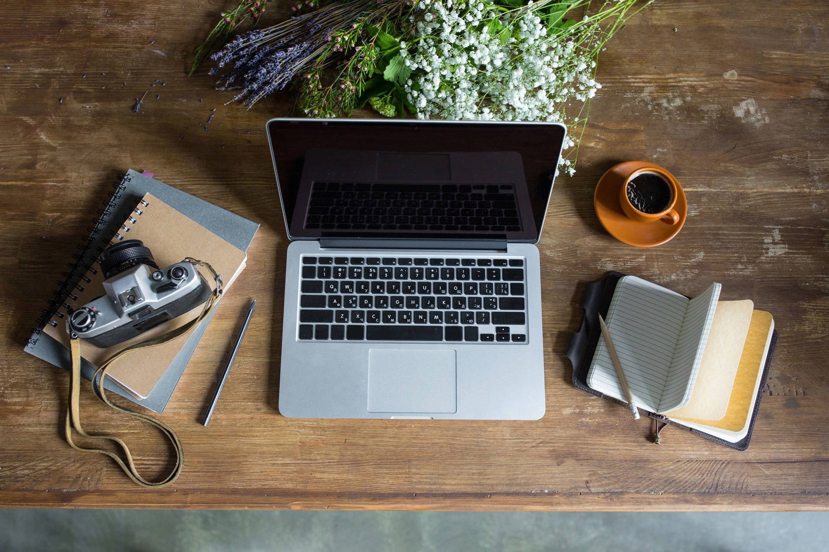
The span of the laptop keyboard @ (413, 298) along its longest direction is 26.8cm.
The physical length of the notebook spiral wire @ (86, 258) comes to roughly 23.1cm.
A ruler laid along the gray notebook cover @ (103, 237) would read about 25.7cm.
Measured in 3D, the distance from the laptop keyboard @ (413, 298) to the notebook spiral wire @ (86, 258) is 39.3cm.
